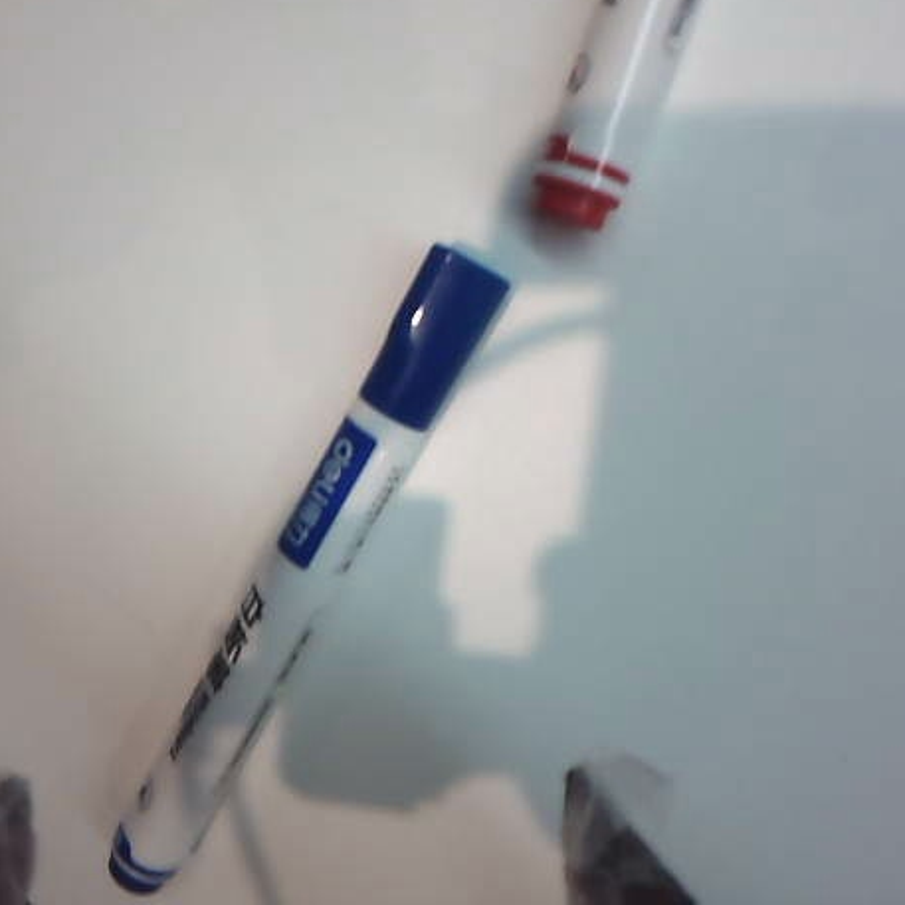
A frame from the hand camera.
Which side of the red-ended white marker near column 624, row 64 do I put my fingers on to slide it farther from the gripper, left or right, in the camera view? Left
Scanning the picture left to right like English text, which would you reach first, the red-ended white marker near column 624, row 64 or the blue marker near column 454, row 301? The blue marker
